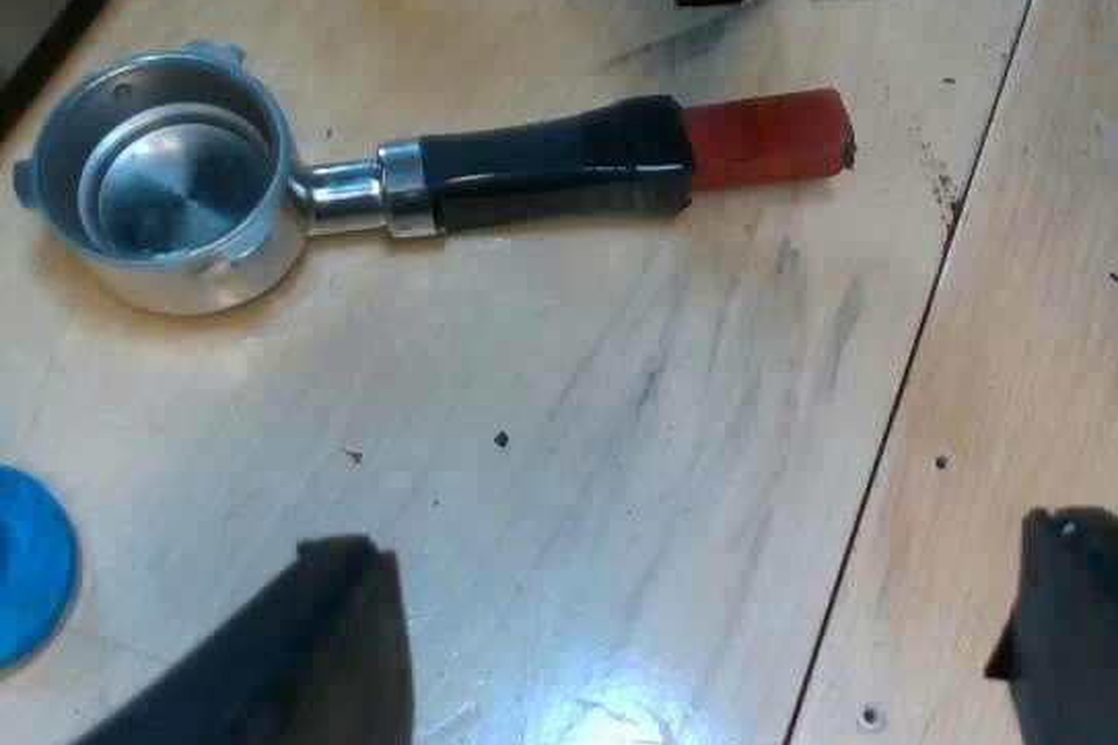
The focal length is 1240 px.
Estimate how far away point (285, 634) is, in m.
0.10
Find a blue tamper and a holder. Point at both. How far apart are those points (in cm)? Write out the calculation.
Blue tamper: pixel (25, 564), depth ≈ 27.7 cm
Holder: pixel (443, 173), depth ≈ 32.6 cm
Difference across the image ≈ 12.4 cm
Depth difference = 32.6 − 27.7 = 4.9 cm
Total distance = √(difference across the image² + depth difference²) = √(12.4² + 4.9²) = 13.3 cm
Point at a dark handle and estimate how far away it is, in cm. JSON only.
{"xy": [540, 167], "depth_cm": 32.9}
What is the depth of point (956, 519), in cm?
32.4
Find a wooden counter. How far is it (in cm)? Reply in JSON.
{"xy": [680, 431], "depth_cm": 32.7}
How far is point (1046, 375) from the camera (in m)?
0.35
